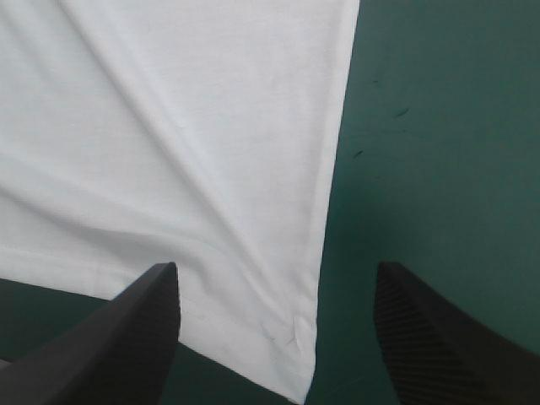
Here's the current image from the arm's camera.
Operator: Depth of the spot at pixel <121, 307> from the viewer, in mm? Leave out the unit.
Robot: 92
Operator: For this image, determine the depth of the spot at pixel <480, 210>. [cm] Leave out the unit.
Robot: 22.6
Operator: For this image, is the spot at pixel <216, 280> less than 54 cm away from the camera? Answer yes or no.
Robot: yes
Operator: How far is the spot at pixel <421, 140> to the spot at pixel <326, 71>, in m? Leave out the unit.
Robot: 0.065
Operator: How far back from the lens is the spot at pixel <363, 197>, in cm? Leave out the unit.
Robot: 23.6
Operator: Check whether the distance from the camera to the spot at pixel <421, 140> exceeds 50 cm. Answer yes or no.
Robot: no
